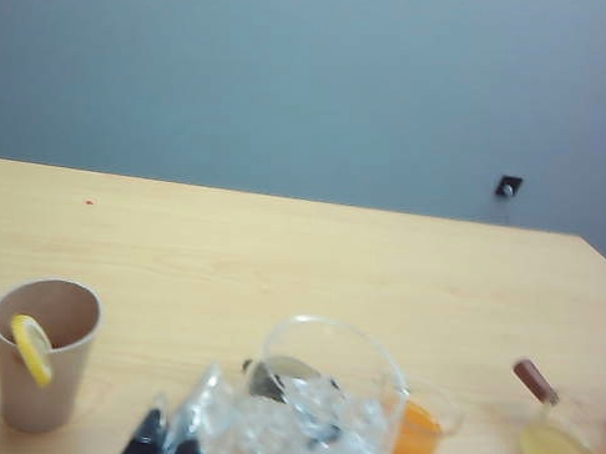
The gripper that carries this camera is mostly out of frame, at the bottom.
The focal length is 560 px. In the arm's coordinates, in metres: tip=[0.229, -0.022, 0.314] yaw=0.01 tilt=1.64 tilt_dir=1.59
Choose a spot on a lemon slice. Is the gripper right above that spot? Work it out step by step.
Lemon slice: at (31, 341)
Spot straight below the gripper: below the picture
Gap right in the picture ≈ -0.081 m
Gap up in the picture ≈ 0.209 m
Picture right, in the arm's axes = (cos(yaw), sin(yaw)) = (cos(0.01), sin(0.01)) = (1.000, 0.010)
Picture up, in the arm's axes = (-sin(yaw), cos(yaw)) = (-0.010, 1.000)
Move = gap right * picture right + gap up * picture up = -0.081 * (1.000, 0.010) + 0.209 * (-0.010, 1.000) = (-0.083, 0.208) m
New position = tip + move = (0.229, -0.022) + (-0.083, 0.208) = (0.146, 0.186) m
Length of the move = sqrt((-0.083)^2 + 0.208^2) = 0.224 m
Lined up (within 0.02 m)? 0.224 >= 0.02, so no
